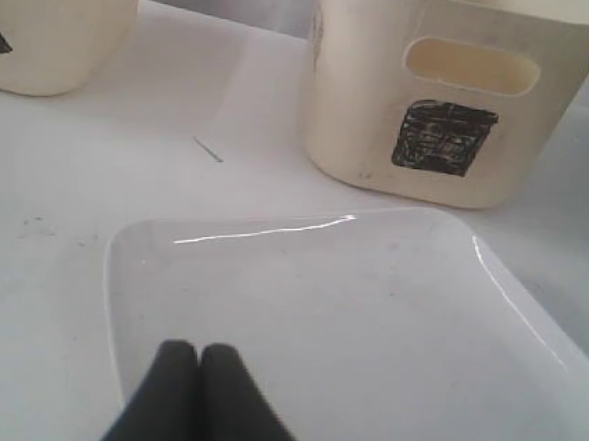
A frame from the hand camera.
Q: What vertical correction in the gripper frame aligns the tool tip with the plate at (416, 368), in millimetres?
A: 129 down
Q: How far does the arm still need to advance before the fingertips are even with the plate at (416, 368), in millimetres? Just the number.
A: 199
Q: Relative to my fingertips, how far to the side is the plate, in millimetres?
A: 114 to the right
